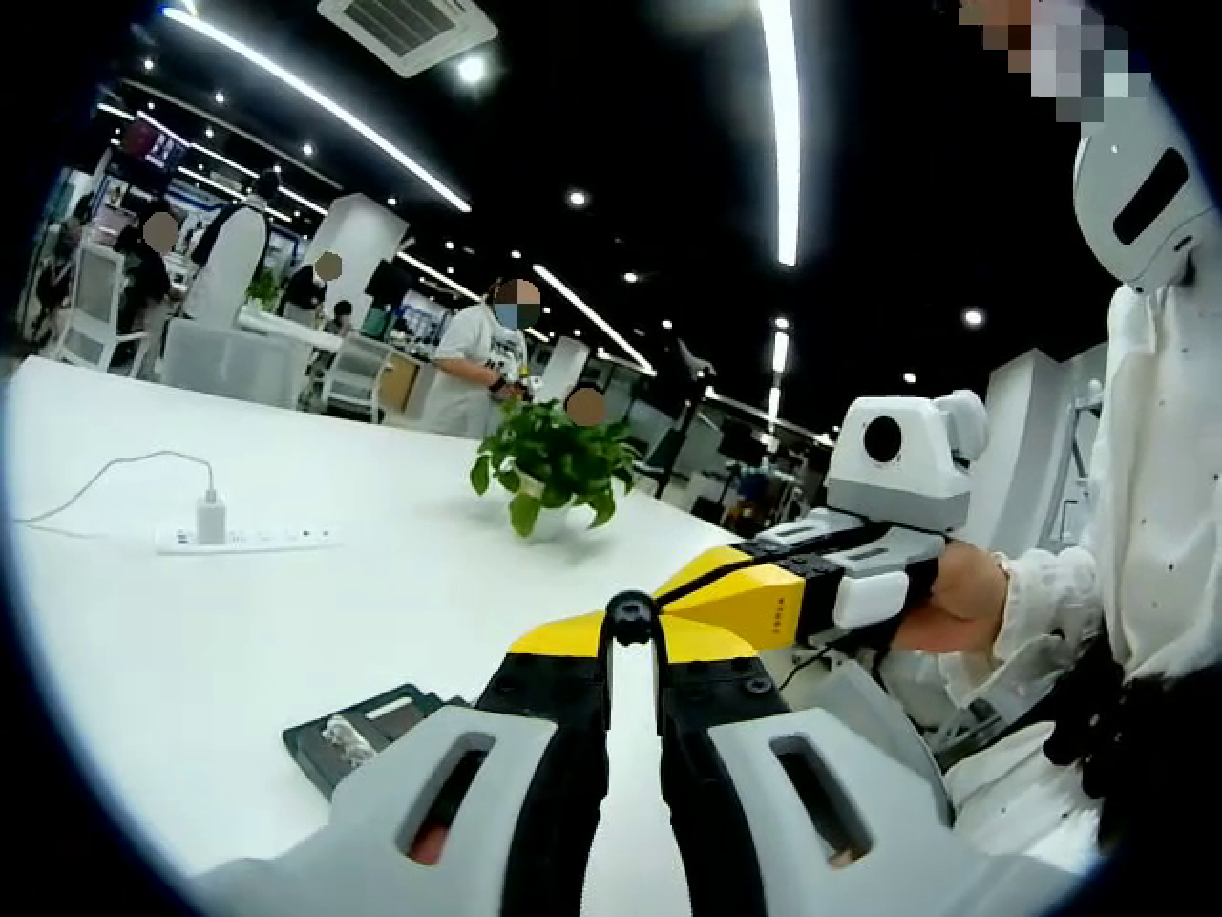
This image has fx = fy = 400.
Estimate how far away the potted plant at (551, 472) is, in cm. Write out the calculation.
Real size ≈ 29.1 cm
Edge pixels: (478, 451), (612, 490)
Size in pixels = √((612 - 478)² + (490 - 451)²) = 140 px
Distance = focal length × real size / size in pixels = 400 × 29.1 / 140 = 83.1 cm
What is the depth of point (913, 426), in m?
0.16
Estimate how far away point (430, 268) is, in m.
5.30
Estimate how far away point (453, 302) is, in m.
5.76
